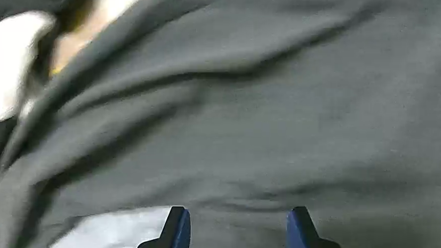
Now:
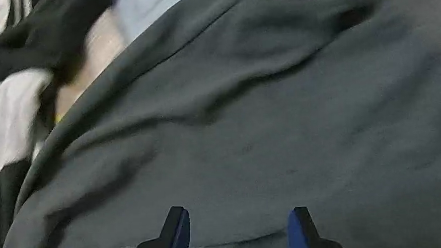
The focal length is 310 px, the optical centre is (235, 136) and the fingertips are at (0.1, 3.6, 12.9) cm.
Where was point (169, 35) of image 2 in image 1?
out of view
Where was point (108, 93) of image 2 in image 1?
[122, 43]
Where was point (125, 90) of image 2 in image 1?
[144, 40]
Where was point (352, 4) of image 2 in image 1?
out of view
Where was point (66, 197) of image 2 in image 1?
[57, 163]
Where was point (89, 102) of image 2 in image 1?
[97, 53]
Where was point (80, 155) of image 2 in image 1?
[79, 115]
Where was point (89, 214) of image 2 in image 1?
[83, 180]
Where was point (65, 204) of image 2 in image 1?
[56, 171]
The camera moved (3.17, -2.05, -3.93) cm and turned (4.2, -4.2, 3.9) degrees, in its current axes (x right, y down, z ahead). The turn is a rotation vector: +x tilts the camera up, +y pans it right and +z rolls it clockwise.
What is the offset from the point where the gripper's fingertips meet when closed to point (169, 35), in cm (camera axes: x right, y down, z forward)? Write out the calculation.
In image 1: out of view, so can't triangulate
Depth by eye ≈ 24.5 cm
Right of the camera ≈ -5.5 cm
Down from the camera ≈ -8.5 cm
From the fingertips = (right, down, depth) − fingertips = (-5.5, -8.5, 24.5) − (0.1, 3.6, 12.9) = (-5.6, -12.1, 11.6) cm
Between the fingers? no
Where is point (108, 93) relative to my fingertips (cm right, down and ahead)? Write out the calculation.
In image 1: (122, 43)
Lens distortion: too large to triangulate
Depth by eye ≈ 25.7 cm
Right of the camera ≈ -11.2 cm
Down from the camera ≈ -3.8 cm
From the fingertips = (right, down, depth) − fingertips = (-11.2, -3.8, 25.7) − (0.1, 3.6, 12.9) = (-11.3, -7.4, 12.8) cm
Between the fingers? no
